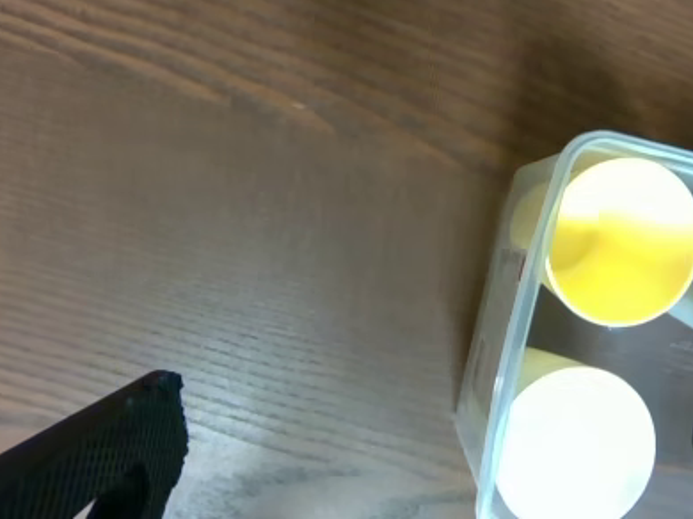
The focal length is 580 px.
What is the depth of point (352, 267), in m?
0.326
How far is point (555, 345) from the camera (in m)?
0.347
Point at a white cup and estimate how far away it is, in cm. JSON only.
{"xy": [580, 441], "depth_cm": 25.5}
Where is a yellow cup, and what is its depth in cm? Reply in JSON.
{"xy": [624, 258], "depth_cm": 31.5}
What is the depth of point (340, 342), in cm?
32.5
